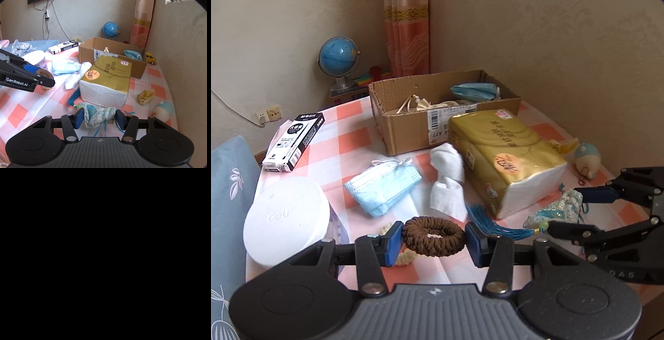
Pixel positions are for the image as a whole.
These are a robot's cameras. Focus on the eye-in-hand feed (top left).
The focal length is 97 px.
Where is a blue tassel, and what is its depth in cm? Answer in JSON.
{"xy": [73, 95], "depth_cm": 22.0}
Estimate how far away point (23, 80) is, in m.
0.10
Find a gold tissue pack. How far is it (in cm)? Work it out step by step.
Pixel: (107, 80)
Endpoints: (82, 76), (129, 86)
Size in pixels = sqrt((129 - 82)^2 + (86 - 76)^2) = 48 px
True size ≈ 9.3 cm
Depth = focal length * true size / size in pixels = 97 * 9.3 / 48 = 18.8 cm
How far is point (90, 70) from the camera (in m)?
0.20
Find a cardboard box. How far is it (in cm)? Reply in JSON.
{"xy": [89, 51], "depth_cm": 29.0}
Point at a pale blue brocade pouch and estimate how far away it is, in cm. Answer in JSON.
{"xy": [98, 116], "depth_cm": 12.7}
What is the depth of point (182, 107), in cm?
19.0
